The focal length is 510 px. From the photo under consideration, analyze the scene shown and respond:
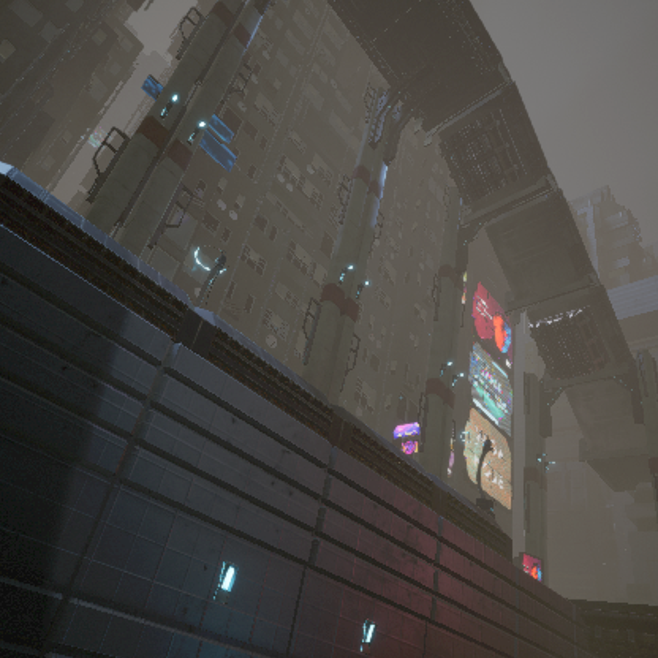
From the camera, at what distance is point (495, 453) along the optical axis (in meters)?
45.8

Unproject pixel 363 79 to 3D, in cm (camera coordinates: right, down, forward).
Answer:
(286, -2259, 4981)

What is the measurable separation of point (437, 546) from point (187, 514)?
34.1ft

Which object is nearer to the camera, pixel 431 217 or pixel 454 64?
pixel 454 64

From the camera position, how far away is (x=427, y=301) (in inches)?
1679

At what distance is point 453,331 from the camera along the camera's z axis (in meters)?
33.2

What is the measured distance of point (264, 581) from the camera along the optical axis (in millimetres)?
12080

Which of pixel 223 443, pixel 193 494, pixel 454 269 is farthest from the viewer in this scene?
pixel 454 269

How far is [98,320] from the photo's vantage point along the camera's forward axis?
10.7 m

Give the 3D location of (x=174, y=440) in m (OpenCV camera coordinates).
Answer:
(-3.56, 2.59, 11.17)

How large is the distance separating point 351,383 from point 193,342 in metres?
22.9

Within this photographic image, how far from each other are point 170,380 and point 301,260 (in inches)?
959

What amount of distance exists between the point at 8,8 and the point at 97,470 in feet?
82.9

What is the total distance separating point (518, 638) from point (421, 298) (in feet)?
88.5

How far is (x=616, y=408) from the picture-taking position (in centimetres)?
3979

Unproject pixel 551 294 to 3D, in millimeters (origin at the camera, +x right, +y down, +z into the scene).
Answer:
(15071, -2101, 36960)

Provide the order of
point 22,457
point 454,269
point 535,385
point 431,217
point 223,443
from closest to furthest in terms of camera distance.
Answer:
point 22,457 → point 223,443 → point 454,269 → point 535,385 → point 431,217

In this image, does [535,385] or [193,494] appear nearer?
[193,494]

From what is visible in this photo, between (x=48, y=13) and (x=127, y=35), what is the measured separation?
17.6m

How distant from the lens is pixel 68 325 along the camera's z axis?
10.1 m

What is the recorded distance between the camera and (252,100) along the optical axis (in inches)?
1317

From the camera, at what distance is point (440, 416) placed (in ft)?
95.1

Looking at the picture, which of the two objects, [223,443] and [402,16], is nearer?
[223,443]
